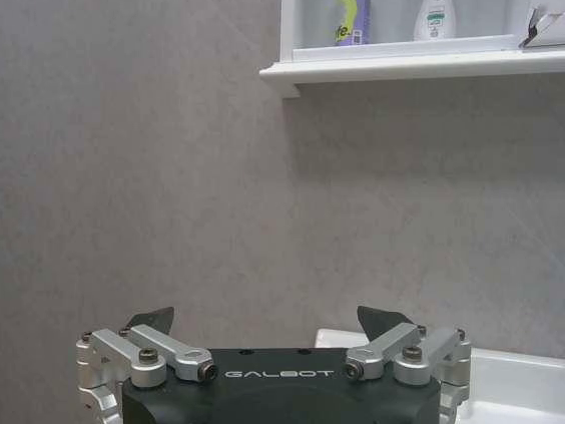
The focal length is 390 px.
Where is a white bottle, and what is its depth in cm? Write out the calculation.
Position in the image: (437, 17)
Edge pixels: (421, 9), (454, 9)
Size in the image = 454 - 421 = 33 px
True size ≈ 3.9 cm
Depth = focal length · true size / size in the image = 390 · 3.9 / 33 = 46.1 cm
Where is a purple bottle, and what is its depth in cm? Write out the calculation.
Position in the image: (357, 25)
Edge pixels: (340, 11), (369, 12)
Size in the image = √((369 - 340)² + (12 - 11)²) = 29 px
True size ≈ 3.8 cm
Depth = focal length · true size / size in the image = 390 · 3.8 / 29 = 51.1 cm
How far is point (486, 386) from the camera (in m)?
0.54
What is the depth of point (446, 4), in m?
0.48
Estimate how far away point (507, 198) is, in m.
0.54
